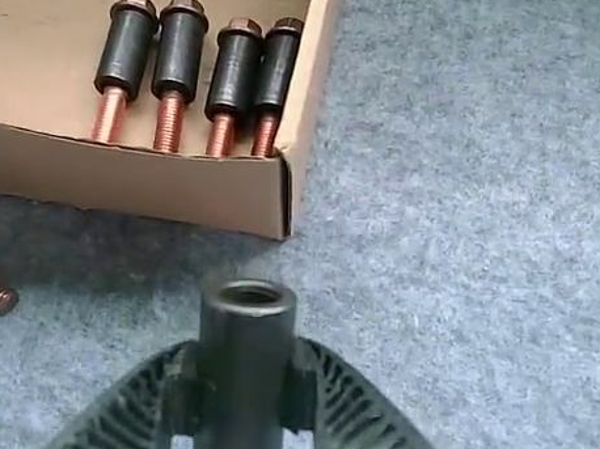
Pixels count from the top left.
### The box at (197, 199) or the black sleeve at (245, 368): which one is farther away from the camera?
box

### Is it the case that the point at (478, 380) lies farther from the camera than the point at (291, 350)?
Yes.

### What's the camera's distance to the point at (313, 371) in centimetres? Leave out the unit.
11.8

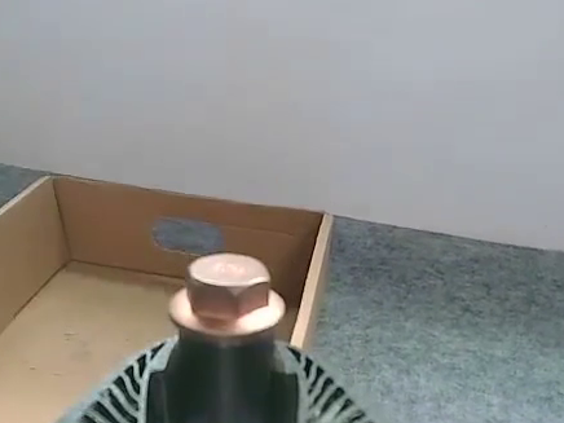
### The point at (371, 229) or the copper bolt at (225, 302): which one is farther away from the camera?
point at (371, 229)

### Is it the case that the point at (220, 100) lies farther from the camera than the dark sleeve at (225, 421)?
Yes.

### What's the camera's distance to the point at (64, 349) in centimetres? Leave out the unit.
33.3

